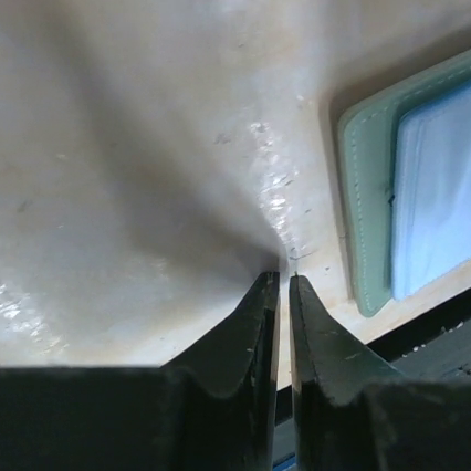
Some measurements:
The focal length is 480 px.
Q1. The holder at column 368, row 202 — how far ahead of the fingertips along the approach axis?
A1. about 0.9 cm

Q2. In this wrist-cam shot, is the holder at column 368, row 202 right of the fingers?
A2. yes

